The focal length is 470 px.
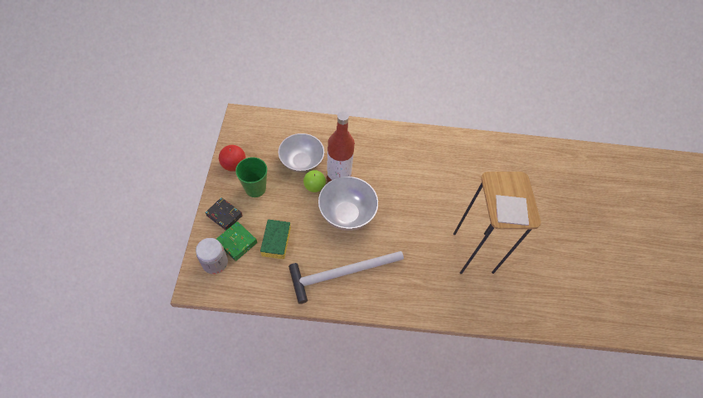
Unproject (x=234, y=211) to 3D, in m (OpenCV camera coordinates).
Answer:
(-0.344, 0.035, 1.384)

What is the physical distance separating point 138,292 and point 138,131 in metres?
0.89

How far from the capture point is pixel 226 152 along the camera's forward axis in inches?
56.14

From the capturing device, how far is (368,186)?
4.622 feet

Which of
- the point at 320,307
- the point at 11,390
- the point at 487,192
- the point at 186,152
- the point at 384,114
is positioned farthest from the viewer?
the point at 384,114

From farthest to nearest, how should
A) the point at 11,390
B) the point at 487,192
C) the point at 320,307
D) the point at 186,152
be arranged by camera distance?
1. the point at 186,152
2. the point at 11,390
3. the point at 320,307
4. the point at 487,192

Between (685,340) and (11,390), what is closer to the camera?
(685,340)

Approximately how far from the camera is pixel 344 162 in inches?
53.32

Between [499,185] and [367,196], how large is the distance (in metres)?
0.42

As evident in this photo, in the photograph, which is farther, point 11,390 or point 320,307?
point 11,390

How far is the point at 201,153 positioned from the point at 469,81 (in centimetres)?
157.4

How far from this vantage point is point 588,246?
142.2cm

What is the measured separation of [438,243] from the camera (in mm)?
1398

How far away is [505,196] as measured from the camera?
3.662 ft

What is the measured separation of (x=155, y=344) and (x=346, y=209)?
1.08m

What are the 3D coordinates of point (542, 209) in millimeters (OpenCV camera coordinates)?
(599, 32, 1480)

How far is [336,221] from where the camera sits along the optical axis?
4.613ft

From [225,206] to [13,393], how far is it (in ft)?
4.04

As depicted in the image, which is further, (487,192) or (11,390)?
(11,390)

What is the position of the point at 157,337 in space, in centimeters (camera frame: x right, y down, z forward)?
(-79.7, 56.6, 193.4)

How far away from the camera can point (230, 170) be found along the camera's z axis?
4.754ft

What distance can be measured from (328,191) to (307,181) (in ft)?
0.23

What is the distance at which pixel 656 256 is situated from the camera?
1419mm
